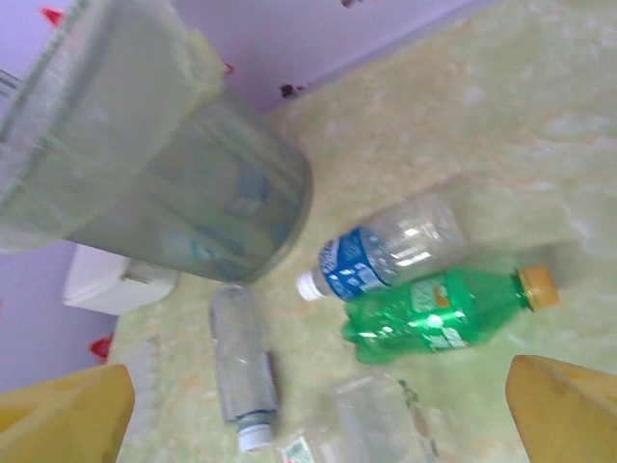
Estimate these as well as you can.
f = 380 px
If this image were rotated 180 degrees, which side of the gripper would the orange cap at 536,280 be on, left or right?
Answer:
left
Which way should a virtual pan shift the view, left or right, so that the orange cap at 536,280 drifts toward the edge?
Answer:
left
The green bottle at 455,308 lands on which side, left or right, if the image is flipped side-to-side?
Answer:
left
